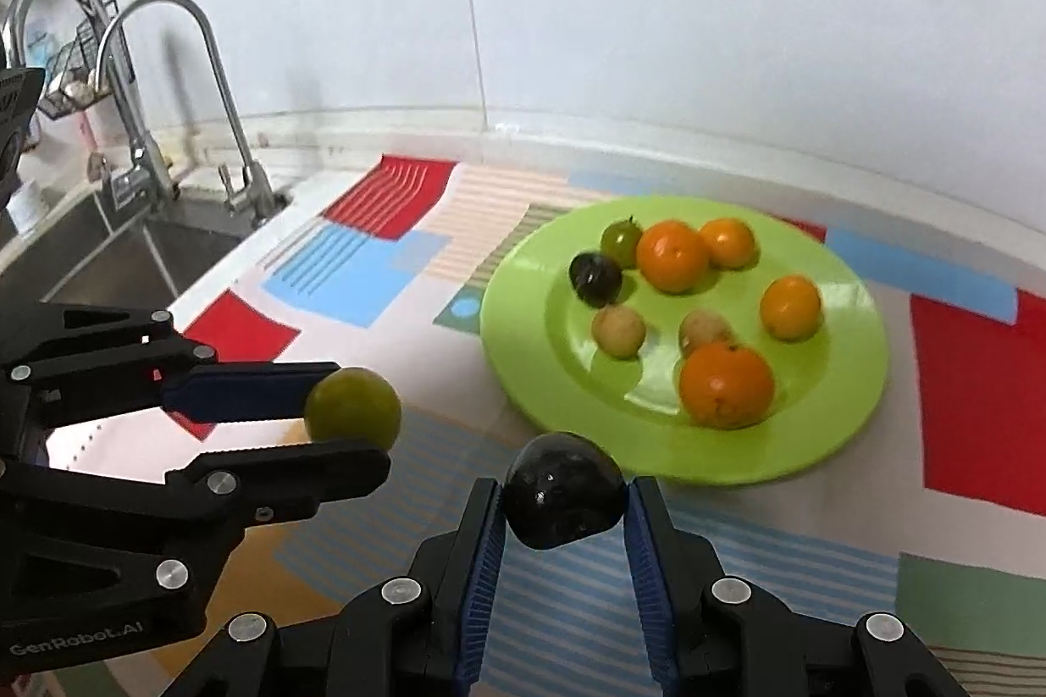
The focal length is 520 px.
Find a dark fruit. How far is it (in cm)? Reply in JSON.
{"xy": [563, 489], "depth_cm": 10.7}
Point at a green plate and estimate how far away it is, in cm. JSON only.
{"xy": [545, 356], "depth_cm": 25.4}
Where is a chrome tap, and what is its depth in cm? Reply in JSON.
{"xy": [257, 196], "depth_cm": 42.4}
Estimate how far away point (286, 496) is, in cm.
10.5
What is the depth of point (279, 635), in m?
0.064
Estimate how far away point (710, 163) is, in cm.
33.4
